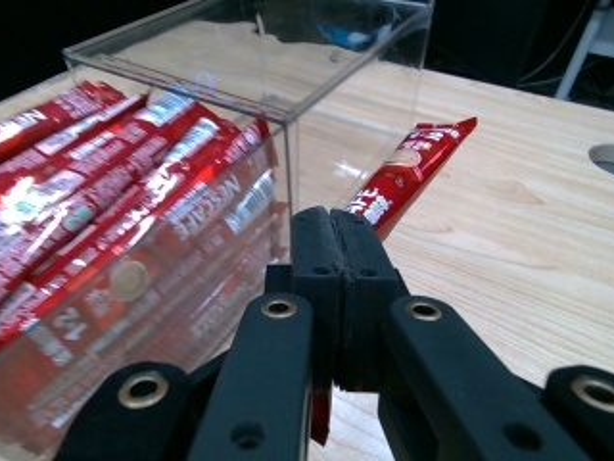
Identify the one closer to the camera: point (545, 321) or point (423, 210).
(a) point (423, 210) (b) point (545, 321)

b

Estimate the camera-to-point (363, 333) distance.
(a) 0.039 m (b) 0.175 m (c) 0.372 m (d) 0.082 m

d

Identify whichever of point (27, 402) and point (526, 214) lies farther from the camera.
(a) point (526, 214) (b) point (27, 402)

a

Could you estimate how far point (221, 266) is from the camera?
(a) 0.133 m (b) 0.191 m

b

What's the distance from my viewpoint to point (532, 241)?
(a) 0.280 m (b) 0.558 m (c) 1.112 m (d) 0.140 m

a

